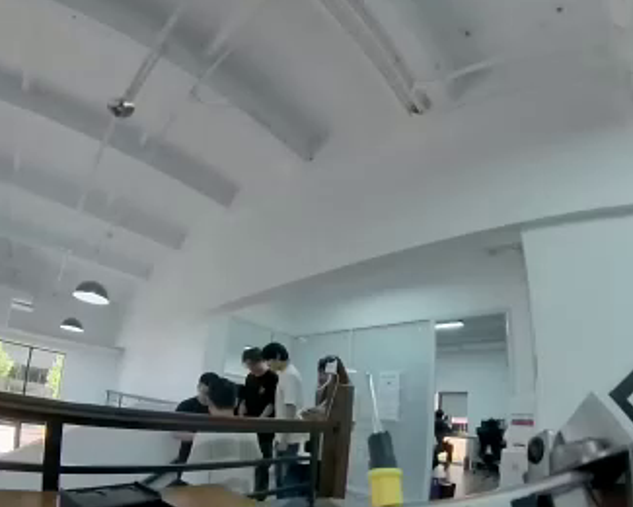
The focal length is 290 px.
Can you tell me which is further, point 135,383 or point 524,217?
point 135,383

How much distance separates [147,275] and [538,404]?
538.8 cm

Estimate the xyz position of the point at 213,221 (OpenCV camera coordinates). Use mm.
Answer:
(-1333, -459, 3879)

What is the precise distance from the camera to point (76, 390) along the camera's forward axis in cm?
390.7

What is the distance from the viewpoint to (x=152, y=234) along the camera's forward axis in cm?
407.4

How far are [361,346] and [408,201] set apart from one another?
2189mm

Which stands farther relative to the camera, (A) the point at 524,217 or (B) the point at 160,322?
(B) the point at 160,322

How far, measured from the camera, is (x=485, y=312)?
9.819 feet

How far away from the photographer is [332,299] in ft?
13.558

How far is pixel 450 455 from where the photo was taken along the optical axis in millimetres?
4133

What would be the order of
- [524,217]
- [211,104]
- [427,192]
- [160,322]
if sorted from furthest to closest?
[160,322], [211,104], [427,192], [524,217]

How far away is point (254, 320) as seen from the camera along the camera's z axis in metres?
4.183

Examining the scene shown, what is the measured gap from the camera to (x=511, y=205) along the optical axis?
163.8cm

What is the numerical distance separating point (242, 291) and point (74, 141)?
251.5 cm

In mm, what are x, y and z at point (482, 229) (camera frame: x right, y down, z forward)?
(972, -187, 1694)

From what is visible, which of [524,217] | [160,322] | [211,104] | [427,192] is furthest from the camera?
[160,322]

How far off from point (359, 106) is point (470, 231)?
1.499 meters

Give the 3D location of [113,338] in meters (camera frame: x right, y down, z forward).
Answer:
(-3.768, 1.340, 4.667)

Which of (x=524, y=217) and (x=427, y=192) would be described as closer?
(x=524, y=217)

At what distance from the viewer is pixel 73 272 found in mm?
4338

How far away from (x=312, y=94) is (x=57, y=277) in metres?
4.871

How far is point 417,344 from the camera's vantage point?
129.80 inches

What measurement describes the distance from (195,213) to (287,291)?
211.9 centimetres
